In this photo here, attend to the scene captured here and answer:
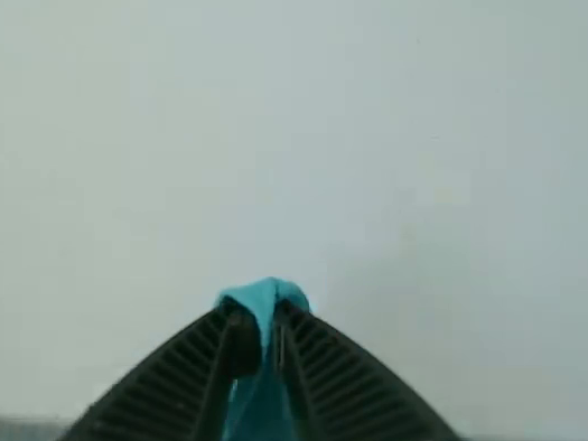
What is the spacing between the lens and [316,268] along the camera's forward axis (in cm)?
38.7

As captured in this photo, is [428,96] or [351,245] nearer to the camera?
[428,96]

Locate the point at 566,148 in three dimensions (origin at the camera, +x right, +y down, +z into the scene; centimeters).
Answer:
(17.7, -4.7, 33.2)

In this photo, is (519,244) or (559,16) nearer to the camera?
(559,16)

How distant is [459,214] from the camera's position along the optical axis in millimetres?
358

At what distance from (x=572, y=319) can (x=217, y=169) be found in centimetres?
29.1

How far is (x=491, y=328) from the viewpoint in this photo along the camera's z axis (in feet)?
1.307

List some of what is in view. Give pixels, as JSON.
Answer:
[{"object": "teal shirt", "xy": [257, 402]}]

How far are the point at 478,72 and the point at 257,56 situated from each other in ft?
0.461

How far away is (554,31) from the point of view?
30.8cm

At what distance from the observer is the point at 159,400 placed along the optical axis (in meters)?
0.092

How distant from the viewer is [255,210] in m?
0.371

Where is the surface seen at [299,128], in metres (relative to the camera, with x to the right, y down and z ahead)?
(0.004, -0.063, 0.343)

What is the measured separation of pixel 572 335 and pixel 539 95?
0.636 ft

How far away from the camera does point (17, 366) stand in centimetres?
46.3

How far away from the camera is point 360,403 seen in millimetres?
91

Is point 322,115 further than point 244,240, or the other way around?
point 244,240
